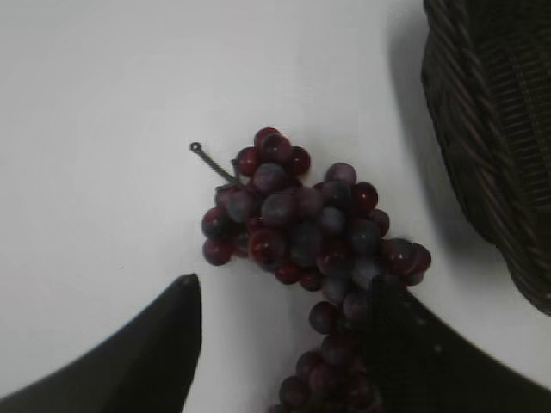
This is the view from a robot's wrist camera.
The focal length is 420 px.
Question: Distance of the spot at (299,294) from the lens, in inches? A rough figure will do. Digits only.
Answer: 9

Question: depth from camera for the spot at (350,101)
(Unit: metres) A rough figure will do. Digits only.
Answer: 0.24

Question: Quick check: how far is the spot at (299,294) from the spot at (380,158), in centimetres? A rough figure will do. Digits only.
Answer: 9

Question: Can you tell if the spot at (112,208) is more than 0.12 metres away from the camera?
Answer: Yes

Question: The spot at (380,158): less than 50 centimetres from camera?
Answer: Yes

